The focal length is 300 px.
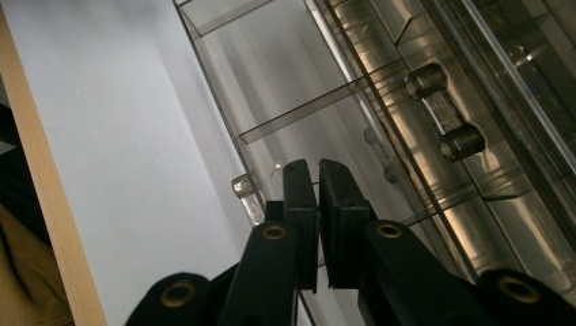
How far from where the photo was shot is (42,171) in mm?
216

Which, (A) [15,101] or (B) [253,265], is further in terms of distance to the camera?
(A) [15,101]

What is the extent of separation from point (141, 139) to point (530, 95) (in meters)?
0.20

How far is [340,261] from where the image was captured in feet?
0.25

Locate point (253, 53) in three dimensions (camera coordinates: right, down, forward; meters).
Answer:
(-0.024, -0.076, 0.205)

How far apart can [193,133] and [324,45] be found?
0.11 meters

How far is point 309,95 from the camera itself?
19.8cm

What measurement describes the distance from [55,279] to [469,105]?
0.31 meters

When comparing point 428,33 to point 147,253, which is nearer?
point 428,33

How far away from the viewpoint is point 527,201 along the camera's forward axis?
0.303 feet

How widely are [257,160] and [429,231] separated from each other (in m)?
0.11

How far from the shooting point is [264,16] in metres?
0.21

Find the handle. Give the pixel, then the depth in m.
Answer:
(245,186), 0.141 m

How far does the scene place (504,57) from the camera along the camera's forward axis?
85 millimetres

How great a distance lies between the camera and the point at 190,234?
186 mm

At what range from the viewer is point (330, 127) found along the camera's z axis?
194mm

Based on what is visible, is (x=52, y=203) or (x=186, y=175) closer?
(x=186, y=175)

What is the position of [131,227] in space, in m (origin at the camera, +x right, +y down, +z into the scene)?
(-0.100, 0.041, 0.188)
